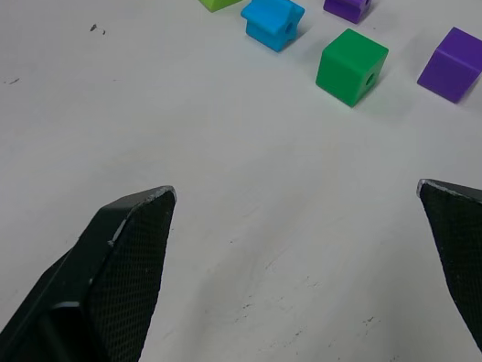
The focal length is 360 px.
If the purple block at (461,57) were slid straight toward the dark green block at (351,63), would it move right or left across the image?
left

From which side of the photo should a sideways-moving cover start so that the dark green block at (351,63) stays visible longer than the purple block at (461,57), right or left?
right

